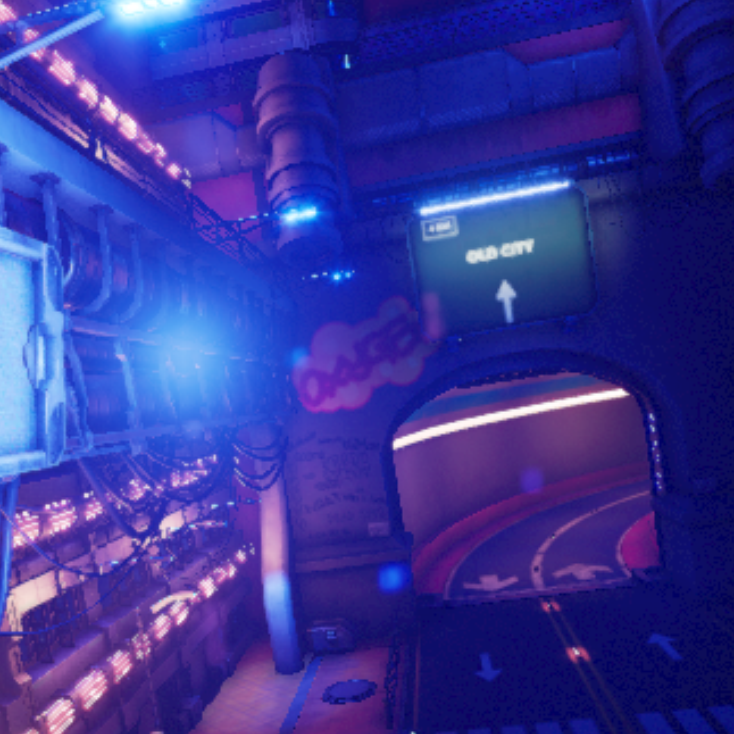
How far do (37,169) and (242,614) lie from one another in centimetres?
2804

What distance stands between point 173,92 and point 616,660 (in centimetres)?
3911

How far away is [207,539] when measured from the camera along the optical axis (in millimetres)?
32406

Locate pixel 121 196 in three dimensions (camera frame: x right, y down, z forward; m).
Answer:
(-4.82, -3.25, 14.53)

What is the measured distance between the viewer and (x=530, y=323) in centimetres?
3201

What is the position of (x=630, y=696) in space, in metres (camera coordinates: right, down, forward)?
(8.71, 10.96, 23.28)

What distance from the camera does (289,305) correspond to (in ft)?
104

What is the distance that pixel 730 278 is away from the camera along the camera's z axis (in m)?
32.2

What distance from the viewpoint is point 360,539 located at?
3302cm

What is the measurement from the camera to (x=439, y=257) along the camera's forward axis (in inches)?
1283

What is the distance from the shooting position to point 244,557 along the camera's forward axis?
110 ft

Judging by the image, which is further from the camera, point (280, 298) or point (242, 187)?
point (242, 187)

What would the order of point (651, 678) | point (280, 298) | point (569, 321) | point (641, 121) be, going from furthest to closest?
point (641, 121) > point (569, 321) > point (280, 298) > point (651, 678)

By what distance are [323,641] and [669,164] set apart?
25.1m

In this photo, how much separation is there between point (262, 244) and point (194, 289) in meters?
15.2

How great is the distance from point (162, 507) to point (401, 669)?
582 inches

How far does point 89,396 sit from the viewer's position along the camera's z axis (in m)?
13.8

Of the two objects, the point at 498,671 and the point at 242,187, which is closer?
the point at 498,671

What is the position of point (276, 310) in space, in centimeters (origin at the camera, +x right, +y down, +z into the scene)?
(-376, -218, 3012)

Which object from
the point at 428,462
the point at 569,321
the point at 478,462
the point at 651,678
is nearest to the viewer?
the point at 651,678

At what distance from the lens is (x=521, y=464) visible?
6215 cm

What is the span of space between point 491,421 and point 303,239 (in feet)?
115

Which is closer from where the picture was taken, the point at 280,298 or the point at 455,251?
the point at 280,298
